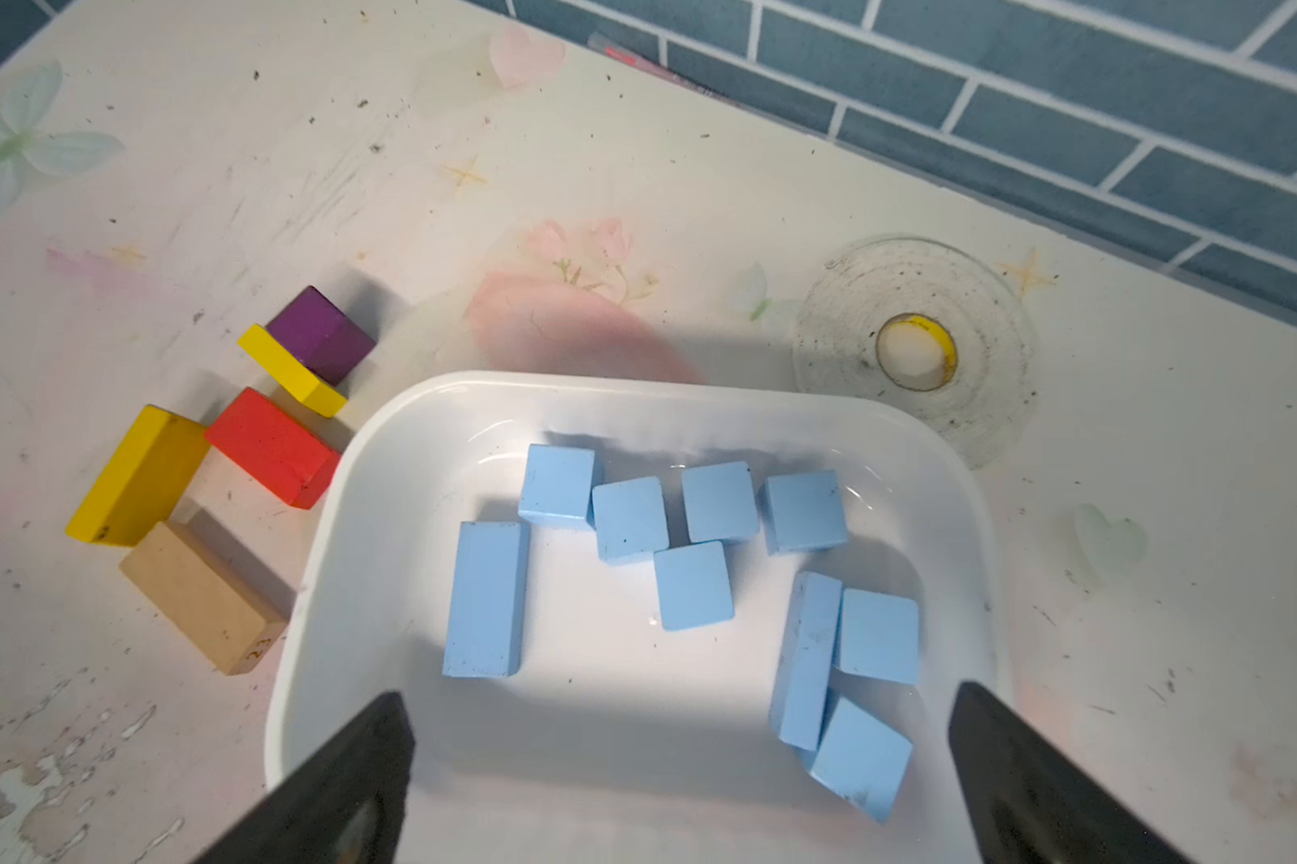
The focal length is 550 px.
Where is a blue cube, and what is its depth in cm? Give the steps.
Pixel: (494, 544)
Edge pixels: (451, 596), (523, 602)
Apparent size = √((523 - 451)² + (602 - 596)²) = 72 px
Real size ≈ 3.1 cm
Distance from the camera = focal length × real size / apparent size = 550 × 3.1 / 72 = 23.7 cm
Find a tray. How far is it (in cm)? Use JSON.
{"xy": [608, 756], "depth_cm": 23.0}
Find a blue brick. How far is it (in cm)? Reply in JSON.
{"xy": [1244, 119], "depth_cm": 25.2}
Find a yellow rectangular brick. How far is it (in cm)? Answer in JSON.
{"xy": [160, 452], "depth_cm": 25.4}
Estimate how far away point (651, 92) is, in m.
0.359
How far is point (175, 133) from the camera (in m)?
0.348
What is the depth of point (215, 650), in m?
0.236
